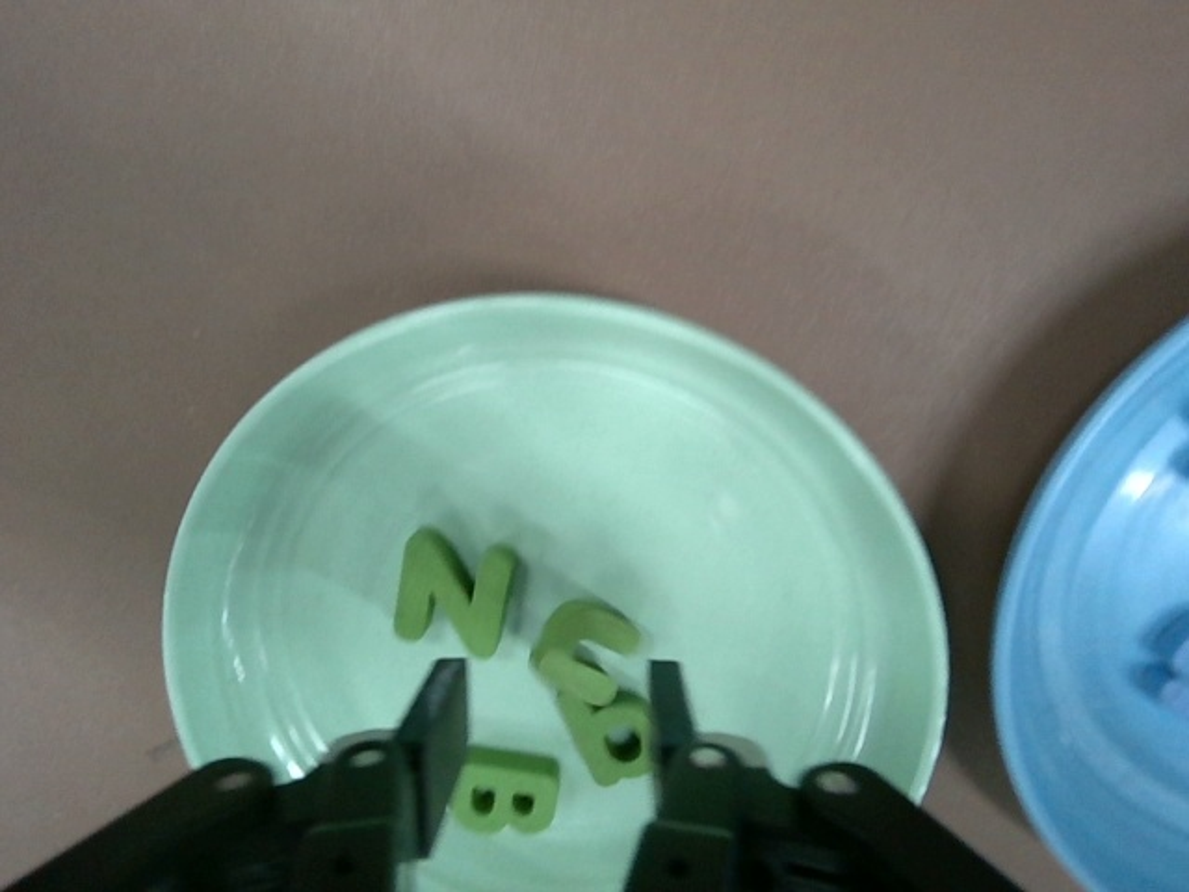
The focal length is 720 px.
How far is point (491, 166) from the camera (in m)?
0.179
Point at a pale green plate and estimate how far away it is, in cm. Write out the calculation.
Pixel: (705, 467)
Opposite edges: (166, 593), (937, 593)
Size in the image = 937 - 166 = 771 px
Physical size ≈ 18.8 cm
Depth = focal length · physical size / size in the image = 720 · 18.8 / 771 = 17.6 cm
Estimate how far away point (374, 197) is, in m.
0.183
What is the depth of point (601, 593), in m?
0.198
